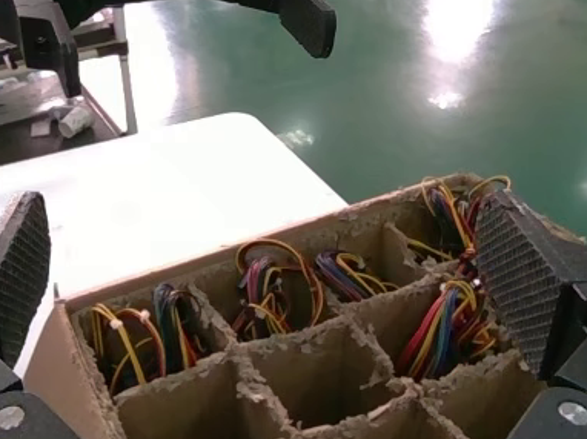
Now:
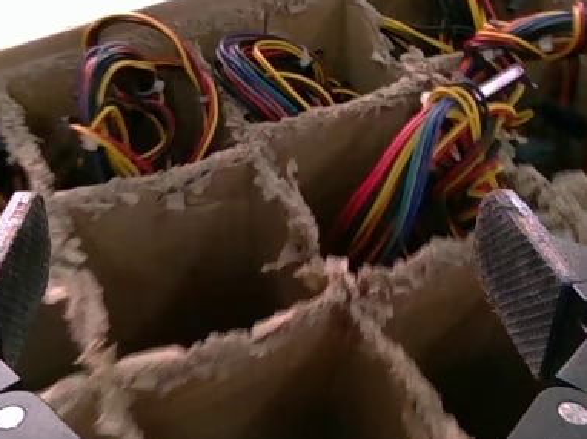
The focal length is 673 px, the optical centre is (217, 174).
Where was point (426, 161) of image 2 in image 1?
[448, 321]
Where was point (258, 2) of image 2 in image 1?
[333, 230]
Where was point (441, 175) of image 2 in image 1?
[456, 332]
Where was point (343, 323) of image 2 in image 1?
[417, 408]
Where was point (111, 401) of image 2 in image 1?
out of view
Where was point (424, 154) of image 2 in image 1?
[447, 317]
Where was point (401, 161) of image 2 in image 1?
[435, 321]
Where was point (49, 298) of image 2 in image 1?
[254, 400]
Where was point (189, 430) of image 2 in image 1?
out of view
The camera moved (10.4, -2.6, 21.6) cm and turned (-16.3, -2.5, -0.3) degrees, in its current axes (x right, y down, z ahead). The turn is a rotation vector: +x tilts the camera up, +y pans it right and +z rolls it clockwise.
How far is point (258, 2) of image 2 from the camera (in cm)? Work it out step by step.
Same point in image 1: (333, 230)
Lens distortion: small
Without the rotation = (333, 230) rotated by (16.3, 2.5, 0.3) degrees = (366, 37)
Disparity in x = 366 - 258 = 108 px
Pixels from centre = 366 - 217 = 149 px
Depth = (focal length * move right - pixels from centre * move ahead) / disparity = (673 * 10.4 - 149 * 21.6) / 108 = (6999.2 - 3218.4) / 108 = 3780.8 / 108 = 35.0 cm
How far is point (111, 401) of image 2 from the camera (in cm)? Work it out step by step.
Same point in image 1: out of view, so can't triangulate
Depth ≈ 21.2 cm
